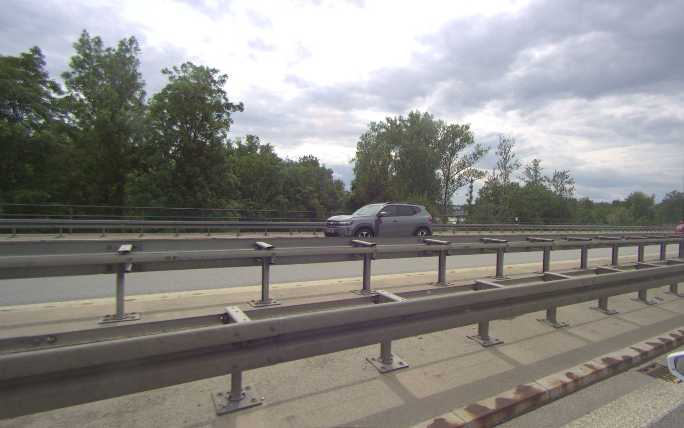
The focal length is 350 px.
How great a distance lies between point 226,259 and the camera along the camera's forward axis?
3.94m

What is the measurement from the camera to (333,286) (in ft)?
14.9

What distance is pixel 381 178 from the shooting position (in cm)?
3334

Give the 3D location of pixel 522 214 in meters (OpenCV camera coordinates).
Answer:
(29.27, -0.37, 57.79)

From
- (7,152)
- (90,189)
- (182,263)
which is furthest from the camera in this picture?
(90,189)

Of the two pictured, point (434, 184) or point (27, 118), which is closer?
point (27, 118)

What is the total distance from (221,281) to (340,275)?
6.19 feet

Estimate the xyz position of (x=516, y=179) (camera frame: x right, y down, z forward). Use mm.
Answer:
(33933, -6926, 69380)

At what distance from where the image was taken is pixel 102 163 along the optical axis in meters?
25.0

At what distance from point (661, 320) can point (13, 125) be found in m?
26.2

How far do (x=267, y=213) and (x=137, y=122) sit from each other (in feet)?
55.5

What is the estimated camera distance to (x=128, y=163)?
24.4 meters

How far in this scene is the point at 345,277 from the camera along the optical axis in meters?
5.25

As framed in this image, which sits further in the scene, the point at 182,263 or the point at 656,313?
the point at 656,313

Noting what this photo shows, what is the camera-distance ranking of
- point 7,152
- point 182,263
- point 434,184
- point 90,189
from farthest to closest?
1. point 434,184
2. point 90,189
3. point 7,152
4. point 182,263

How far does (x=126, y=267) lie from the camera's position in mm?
3146

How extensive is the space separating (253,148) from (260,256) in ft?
128

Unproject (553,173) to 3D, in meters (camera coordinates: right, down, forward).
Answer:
(40.80, -8.18, 68.62)

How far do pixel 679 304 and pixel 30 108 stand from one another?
28.5m

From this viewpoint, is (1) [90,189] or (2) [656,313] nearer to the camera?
(2) [656,313]

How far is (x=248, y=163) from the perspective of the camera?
36079 mm

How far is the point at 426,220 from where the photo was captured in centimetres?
1332

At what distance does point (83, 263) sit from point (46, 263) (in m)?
0.26
